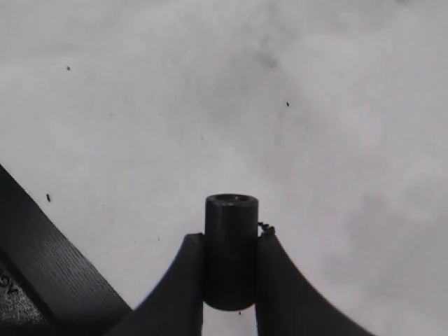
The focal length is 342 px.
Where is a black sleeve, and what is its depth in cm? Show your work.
Pixel: (231, 232)
Edge pixels: (229, 310), (232, 194)
Size in pixels = √((232 - 229)² + (310 - 194)²) = 116 px
True size ≈ 3.5 cm
Depth = focal length × true size / size in pixels = 342 × 3.5 / 116 = 10.3 cm
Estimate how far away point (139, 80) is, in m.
0.37
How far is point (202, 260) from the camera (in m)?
0.10
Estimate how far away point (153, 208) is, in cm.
34.7
